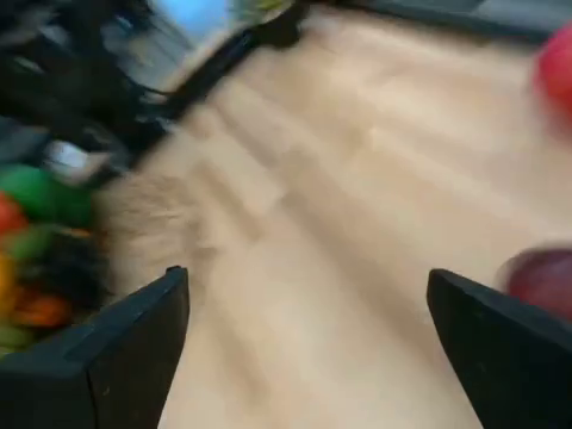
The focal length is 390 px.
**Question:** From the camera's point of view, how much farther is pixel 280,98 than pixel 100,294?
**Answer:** 10.8 cm.

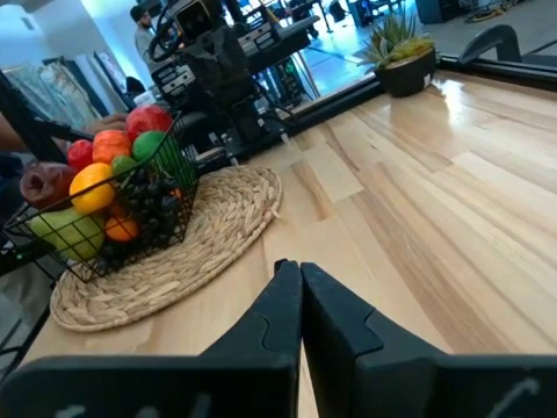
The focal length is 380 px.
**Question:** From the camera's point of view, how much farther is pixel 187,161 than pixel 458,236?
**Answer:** 31.6 cm.

